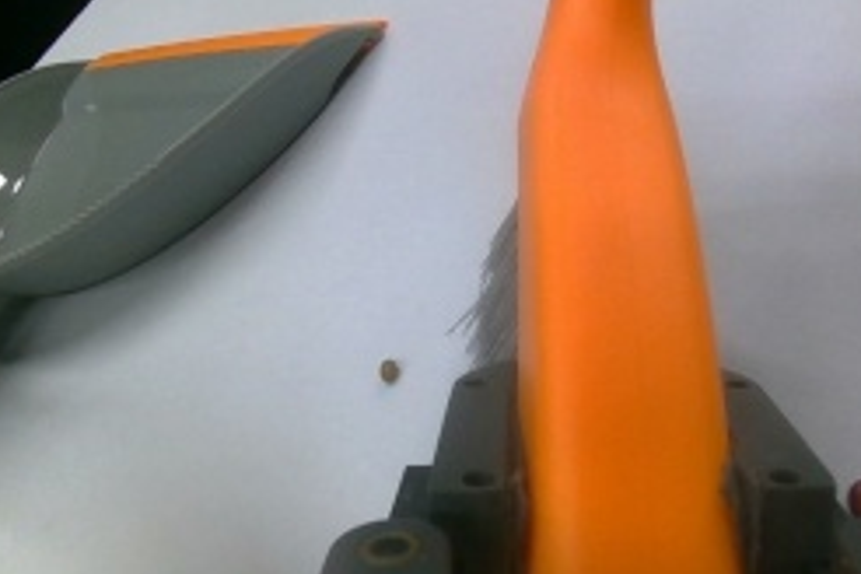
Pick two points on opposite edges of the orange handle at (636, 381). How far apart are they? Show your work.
Real size ≈ 2.3 cm
Edges: (520, 385), (723, 379)
Apparent size = √((723 - 520)² + (385 - 379)²) = 203 px
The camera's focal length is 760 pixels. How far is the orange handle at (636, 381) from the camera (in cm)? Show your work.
Distance from the camera = focal length · real size / apparent size = 760 · 2.3 / 203 = 8.6 cm
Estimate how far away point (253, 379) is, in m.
0.20
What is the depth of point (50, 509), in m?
0.20
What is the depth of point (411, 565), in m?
0.07
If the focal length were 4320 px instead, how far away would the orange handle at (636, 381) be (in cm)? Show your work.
Distance from the camera = focal length · real size / apparent size = 4320 · 2.3 / 203 = 48.9 cm
